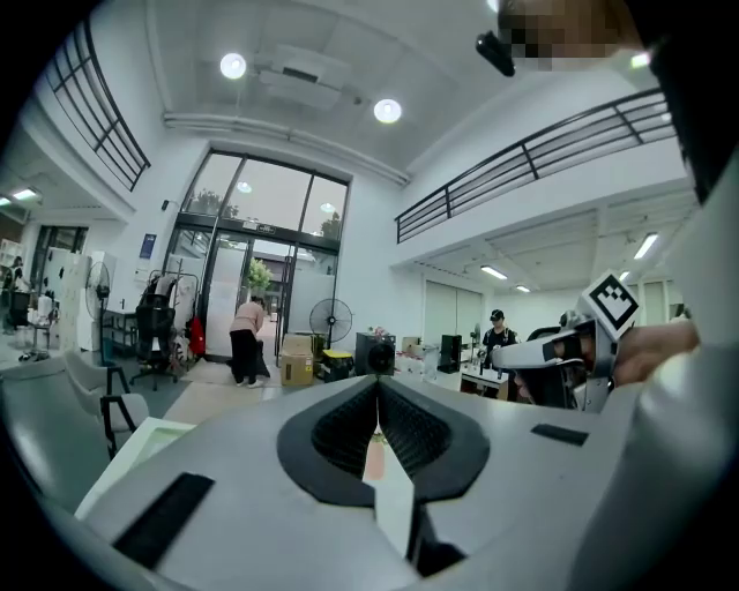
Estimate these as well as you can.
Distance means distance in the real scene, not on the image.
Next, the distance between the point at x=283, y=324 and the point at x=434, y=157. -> 4.91 metres
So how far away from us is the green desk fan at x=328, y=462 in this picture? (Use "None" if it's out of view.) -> None
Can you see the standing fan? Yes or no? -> yes
